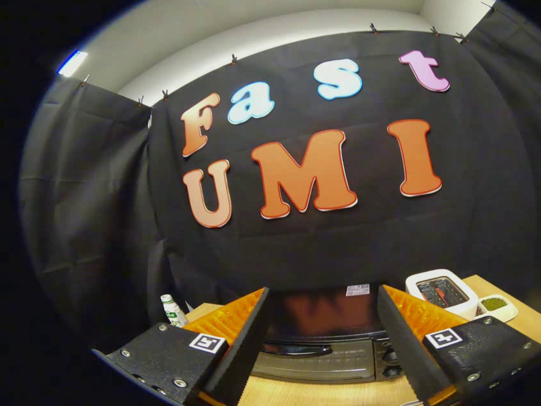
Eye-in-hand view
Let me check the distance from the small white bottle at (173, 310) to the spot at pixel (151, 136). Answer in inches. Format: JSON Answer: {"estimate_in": 42.8}
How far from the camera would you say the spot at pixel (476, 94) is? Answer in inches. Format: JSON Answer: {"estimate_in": 15.6}
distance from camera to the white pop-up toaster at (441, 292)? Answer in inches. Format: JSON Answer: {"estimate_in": 10.2}
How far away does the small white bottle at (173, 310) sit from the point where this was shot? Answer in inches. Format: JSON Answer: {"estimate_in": 17.4}
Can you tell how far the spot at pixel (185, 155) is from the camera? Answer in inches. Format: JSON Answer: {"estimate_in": 36.7}
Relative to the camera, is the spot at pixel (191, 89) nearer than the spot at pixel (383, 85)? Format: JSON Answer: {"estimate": false}
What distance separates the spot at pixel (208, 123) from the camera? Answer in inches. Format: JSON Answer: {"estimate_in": 34.9}
